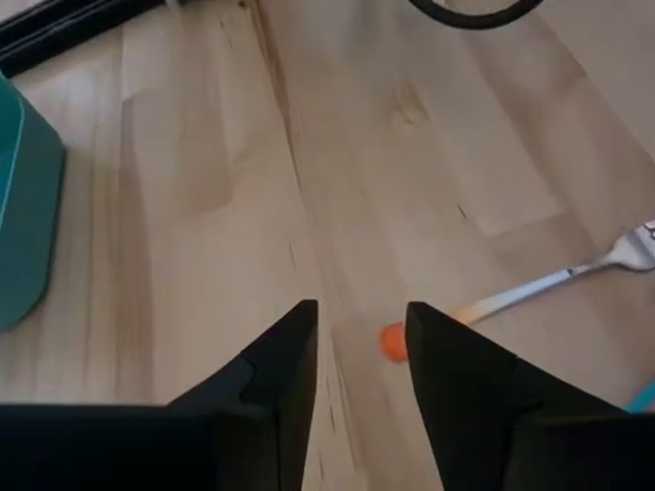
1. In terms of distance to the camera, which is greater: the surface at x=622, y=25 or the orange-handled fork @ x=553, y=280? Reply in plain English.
Checking the surface at x=622, y=25 against the orange-handled fork @ x=553, y=280, the farther from the camera turns out to be the surface at x=622, y=25.
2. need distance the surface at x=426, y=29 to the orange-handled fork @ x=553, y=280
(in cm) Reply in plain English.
Taking depth into account, the surface at x=426, y=29 and the orange-handled fork @ x=553, y=280 are 20.2 cm apart.
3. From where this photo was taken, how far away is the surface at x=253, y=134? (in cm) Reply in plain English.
The surface at x=253, y=134 sits 31.8 cm from the camera.
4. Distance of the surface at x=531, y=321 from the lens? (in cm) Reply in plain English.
From the viewpoint of this photo, the surface at x=531, y=321 is 20.7 cm away.
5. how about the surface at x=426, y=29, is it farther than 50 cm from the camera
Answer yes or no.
No.
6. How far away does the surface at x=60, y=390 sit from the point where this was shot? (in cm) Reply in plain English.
From the lens, the surface at x=60, y=390 is about 27.2 cm away.
